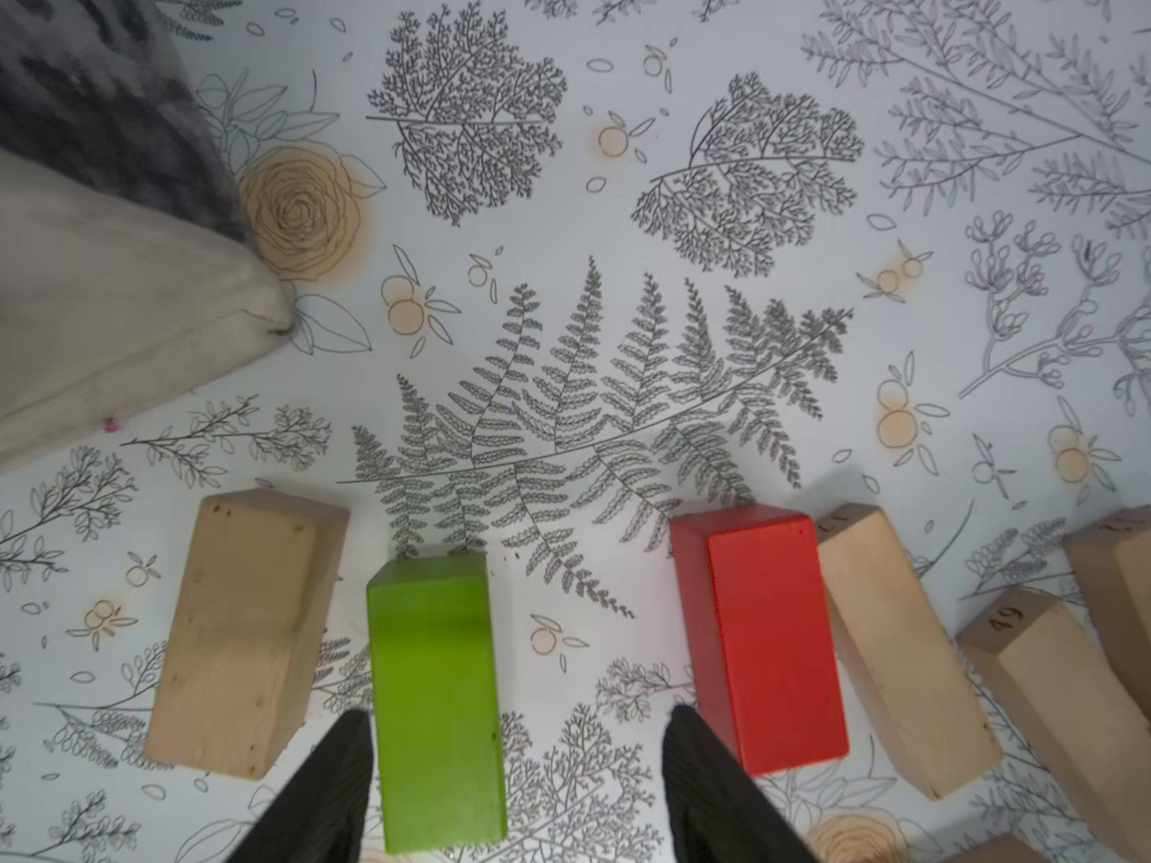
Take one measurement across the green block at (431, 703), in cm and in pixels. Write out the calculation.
Real span ≈ 2.9 cm
Endpoints: (375, 708), (496, 698)
Apparent span = √((496 − 375)² + (708 − 698)²) = 121 px
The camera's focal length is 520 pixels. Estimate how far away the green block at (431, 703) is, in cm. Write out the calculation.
Distance from the camera = focal length × real span ÷ apparent span = 520 × 2.9 ÷ 121 = 12.5 cm
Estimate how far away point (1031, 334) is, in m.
0.166
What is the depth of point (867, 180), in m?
0.166
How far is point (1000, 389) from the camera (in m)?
0.165
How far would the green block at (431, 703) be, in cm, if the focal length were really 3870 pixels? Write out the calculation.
Distance from the camera = focal length × real span ÷ apparent span = 3870 × 2.9 ÷ 121 = 92.8 cm
